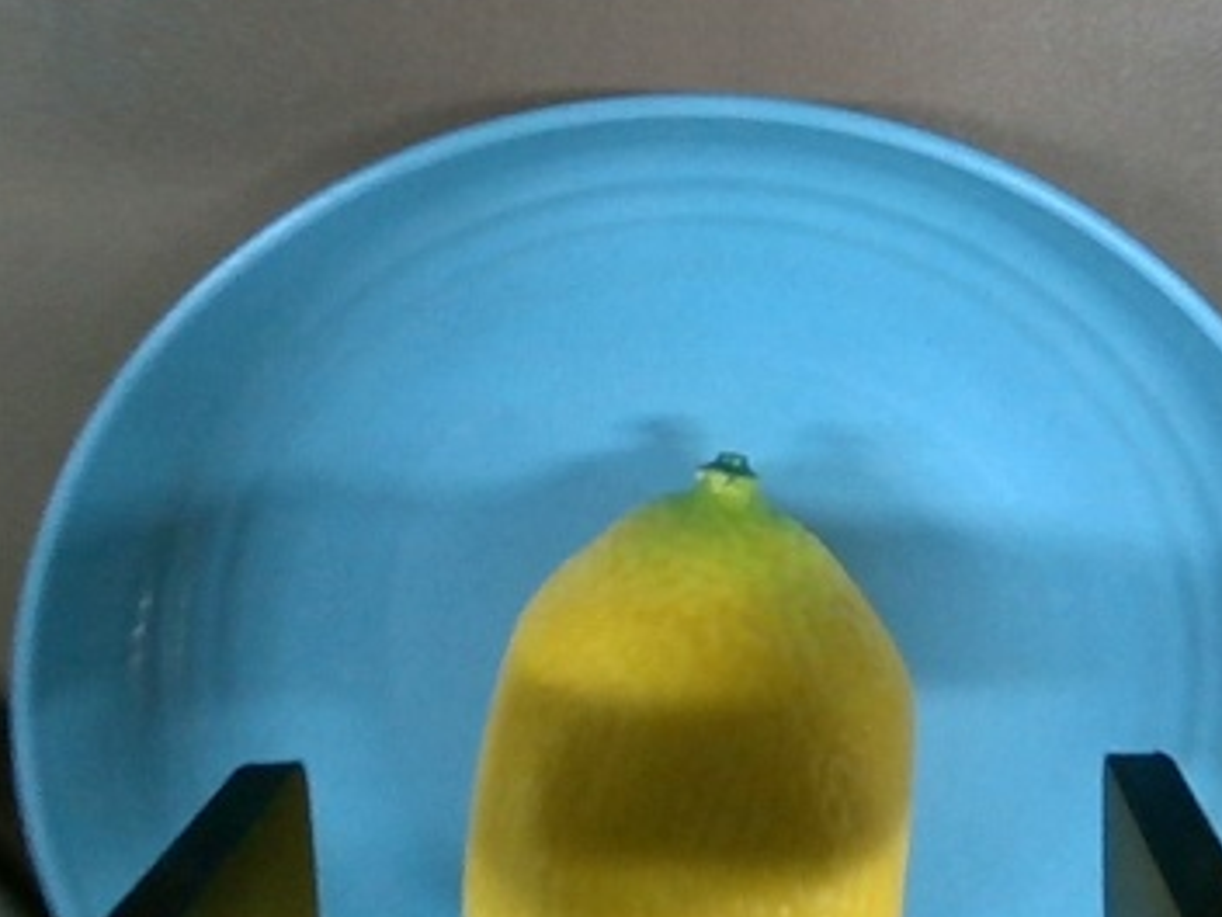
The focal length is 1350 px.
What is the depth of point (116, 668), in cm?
19.4
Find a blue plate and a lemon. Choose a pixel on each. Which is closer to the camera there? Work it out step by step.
Blue plate: pixel (494, 342), depth ≈ 19.1 cm
Lemon: pixel (696, 786), depth ≈ 15.2 cm
Depths: 15.2 < 19.1
Closer to the camera: lemon
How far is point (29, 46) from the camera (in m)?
0.193
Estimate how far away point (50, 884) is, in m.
0.194
